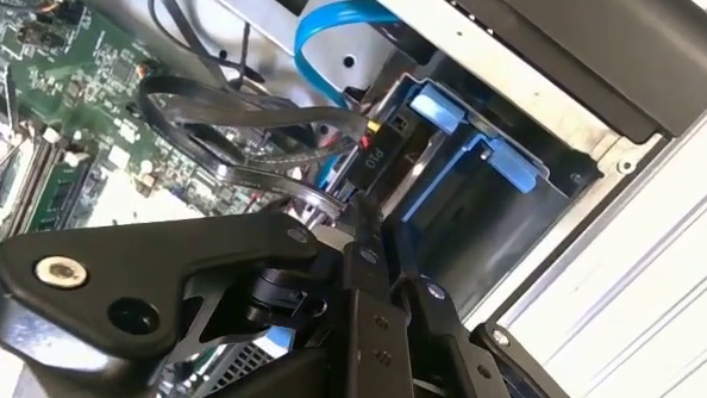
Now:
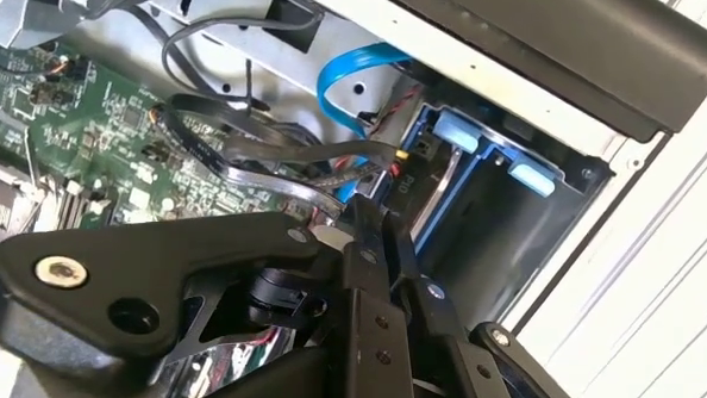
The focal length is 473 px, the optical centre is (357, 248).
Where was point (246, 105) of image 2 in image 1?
[239, 74]
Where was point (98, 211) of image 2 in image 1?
[73, 163]
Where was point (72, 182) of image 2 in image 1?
[50, 130]
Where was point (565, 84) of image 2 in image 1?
[559, 66]
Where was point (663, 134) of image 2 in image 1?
[660, 136]
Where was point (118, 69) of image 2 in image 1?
[113, 19]
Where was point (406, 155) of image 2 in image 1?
[378, 127]
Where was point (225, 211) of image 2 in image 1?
[206, 184]
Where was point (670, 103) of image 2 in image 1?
[672, 101]
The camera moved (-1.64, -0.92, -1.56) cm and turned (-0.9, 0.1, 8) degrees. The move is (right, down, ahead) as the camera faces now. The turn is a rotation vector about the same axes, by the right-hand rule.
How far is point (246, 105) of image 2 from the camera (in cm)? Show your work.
Match in image 1: (239, 74)
Lens distortion: small
With the camera's turn undone = (239, 74) rotated by (0.9, -0.1, -8) degrees = (214, 84)
Shift in x = 214 − 246 = -32 px
Pixels from centre = 214 − 357 = -143 px
Depth = (focal length × move right − pixels from centre × move ahead) / shift = (473 × (-1.64) − (-143) × (-1.56)) / (-32) = (-775.72 − 223.08) / (-32) = -998.8 / (-32) = 31.2 cm
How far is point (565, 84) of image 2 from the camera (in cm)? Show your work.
Match in image 1: (559, 66)
Lens distortion: small
With the camera's turn undone = (559, 66) rotated by (0.9, -0.1, -8) degrees = (531, 31)
Shift in y = 31 − 84 = -53 px
Pixels from centre = 31 − 248 = -217 px
Depth = (focal length × move down − pixels from centre × move ahead) / shift = (473 × (-0.92) − (-217) × (-1.56)) / (-53) = (-435.16 − 338.52) / (-53) = -773.68 / (-53) = 14.6 cm
